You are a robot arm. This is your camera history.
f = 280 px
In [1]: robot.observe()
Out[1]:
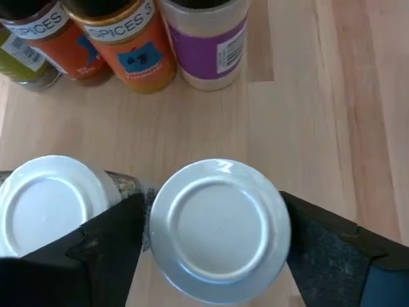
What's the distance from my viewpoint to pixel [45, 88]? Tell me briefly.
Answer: Pixel [45, 88] is at a depth of 21.3 cm.
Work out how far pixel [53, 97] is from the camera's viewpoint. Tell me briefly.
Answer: The photo places pixel [53, 97] at a depth of 21.5 cm.
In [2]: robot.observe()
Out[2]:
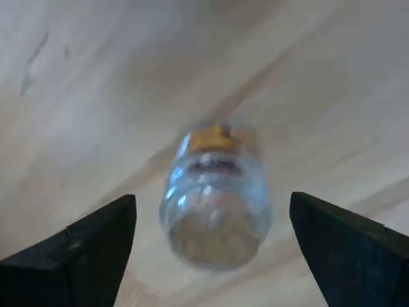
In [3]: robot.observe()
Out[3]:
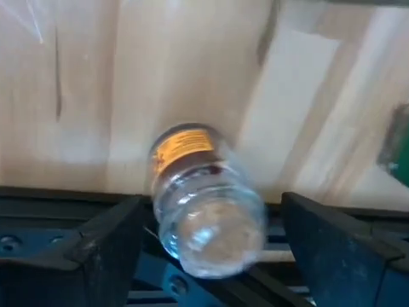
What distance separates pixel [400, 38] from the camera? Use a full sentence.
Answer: The distance from the camera to pixel [400, 38] comes out to 14.4 cm.
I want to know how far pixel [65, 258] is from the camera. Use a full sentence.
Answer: Relative to the camera, pixel [65, 258] sits at a depth of 5.6 cm.
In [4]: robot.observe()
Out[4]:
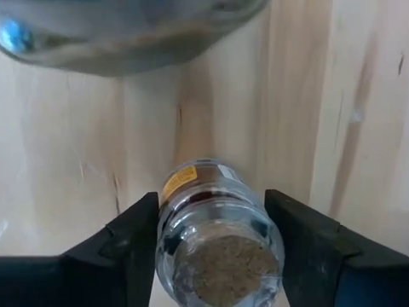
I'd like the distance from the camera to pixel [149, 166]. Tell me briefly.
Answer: The distance from the camera to pixel [149, 166] is 13.1 cm.
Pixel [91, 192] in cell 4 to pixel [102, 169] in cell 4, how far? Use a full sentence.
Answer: Pixel [91, 192] in cell 4 and pixel [102, 169] in cell 4 are 1.3 cm apart.
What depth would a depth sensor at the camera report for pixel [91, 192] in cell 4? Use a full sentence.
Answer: The range from the camera to pixel [91, 192] in cell 4 is 13.0 cm.
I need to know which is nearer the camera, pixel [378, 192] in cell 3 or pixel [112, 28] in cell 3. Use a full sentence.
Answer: Of pixel [378, 192] in cell 3 and pixel [112, 28] in cell 3, the shallower in depth is pixel [112, 28] in cell 3.
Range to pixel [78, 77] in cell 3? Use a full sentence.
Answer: The distance from the camera to pixel [78, 77] in cell 3 comes out to 11.7 cm.
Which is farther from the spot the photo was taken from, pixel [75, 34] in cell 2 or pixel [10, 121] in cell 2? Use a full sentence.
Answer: Of pixel [75, 34] in cell 2 and pixel [10, 121] in cell 2, the one farther from the camera is pixel [10, 121] in cell 2.
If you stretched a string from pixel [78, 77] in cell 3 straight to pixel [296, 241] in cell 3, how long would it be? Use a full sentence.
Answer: A straight line from pixel [78, 77] in cell 3 to pixel [296, 241] in cell 3 would be 10.9 cm long.
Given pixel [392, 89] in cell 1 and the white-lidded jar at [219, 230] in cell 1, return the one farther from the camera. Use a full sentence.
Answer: When pixel [392, 89] in cell 1 and the white-lidded jar at [219, 230] in cell 1 are compared by camera distance, the farther is pixel [392, 89] in cell 1.
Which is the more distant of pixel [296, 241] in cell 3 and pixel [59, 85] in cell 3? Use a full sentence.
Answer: Of pixel [296, 241] in cell 3 and pixel [59, 85] in cell 3, the one with the larger depth is pixel [59, 85] in cell 3.
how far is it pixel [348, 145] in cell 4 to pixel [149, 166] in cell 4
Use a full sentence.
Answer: The distance separating pixel [348, 145] in cell 4 and pixel [149, 166] in cell 4 is roughly 10.1 cm.
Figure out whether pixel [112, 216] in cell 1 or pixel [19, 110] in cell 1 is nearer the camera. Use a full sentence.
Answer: Out of pixel [19, 110] in cell 1 and pixel [112, 216] in cell 1, closest to the camera is pixel [112, 216] in cell 1.
